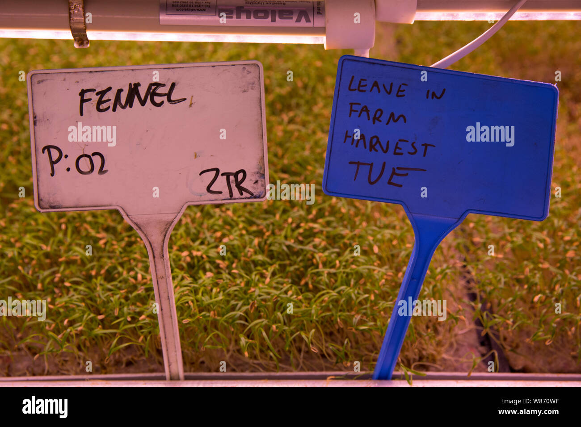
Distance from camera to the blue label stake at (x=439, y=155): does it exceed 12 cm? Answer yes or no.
Yes
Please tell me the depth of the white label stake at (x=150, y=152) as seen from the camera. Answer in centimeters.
About 24.2 cm
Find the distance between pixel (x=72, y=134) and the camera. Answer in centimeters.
About 24.0 cm
